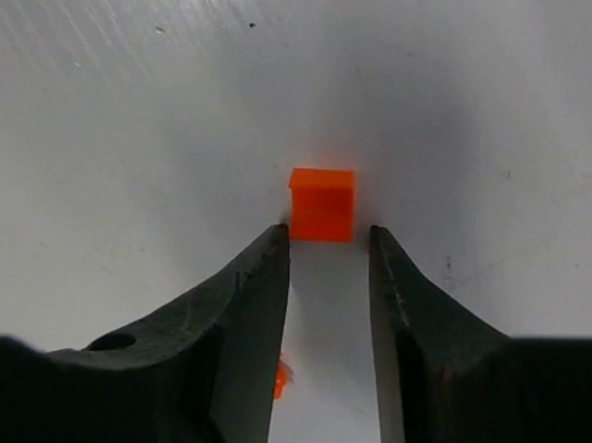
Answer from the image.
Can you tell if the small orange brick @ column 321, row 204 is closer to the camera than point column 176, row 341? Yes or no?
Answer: no
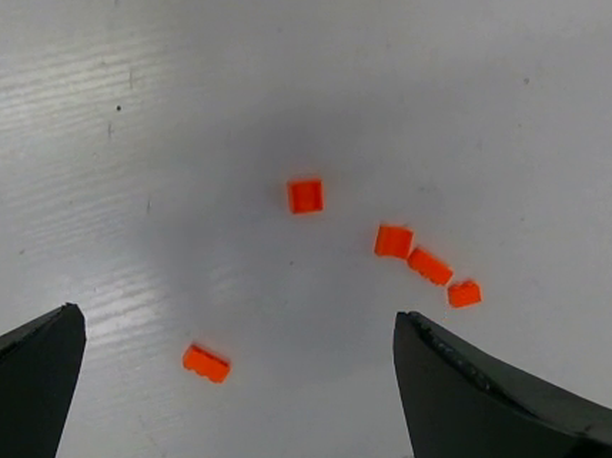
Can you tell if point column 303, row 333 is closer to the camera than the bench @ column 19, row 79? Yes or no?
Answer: no
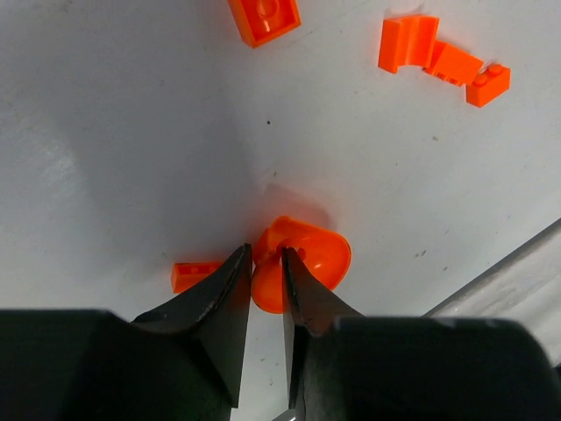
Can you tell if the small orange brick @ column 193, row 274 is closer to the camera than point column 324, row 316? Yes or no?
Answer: no
